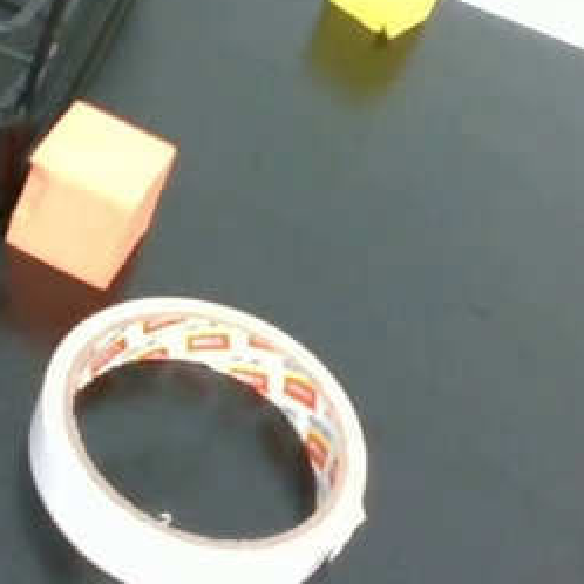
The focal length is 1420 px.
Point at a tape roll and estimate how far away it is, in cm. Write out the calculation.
Pixel: (181, 566)
Edge pixels: (39, 407), (363, 502)
Span in pixels = sqrt((363 - 39)^2 + (502 - 407)^2) = 338 px
True span ≈ 9.4 cm
Distance = focal length * true span / span in pixels = 1420 * 9.4 / 338 = 39.5 cm
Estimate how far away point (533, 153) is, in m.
0.589
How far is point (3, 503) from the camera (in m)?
0.379
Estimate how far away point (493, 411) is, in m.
0.469
